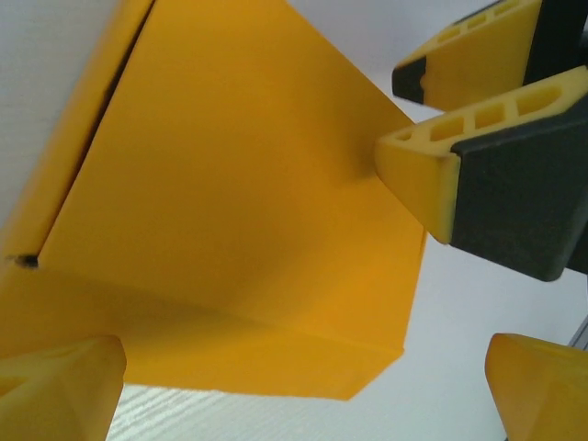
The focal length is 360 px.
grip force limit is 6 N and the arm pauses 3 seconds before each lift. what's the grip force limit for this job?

6 N

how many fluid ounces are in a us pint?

16 fluid ounces

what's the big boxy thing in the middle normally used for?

holding or storing things

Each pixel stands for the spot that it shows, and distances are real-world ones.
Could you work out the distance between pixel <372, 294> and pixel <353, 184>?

45mm

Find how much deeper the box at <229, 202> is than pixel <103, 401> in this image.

24mm

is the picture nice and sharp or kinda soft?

kinda soft and a bit blurry

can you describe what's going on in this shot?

a big orange-yellow box-like object fills much of the view, sitting against a pale whitish surface. yellow and black gripper parts come in from the right, with more yellow pieces at the bottom corners.

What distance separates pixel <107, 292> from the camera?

91mm

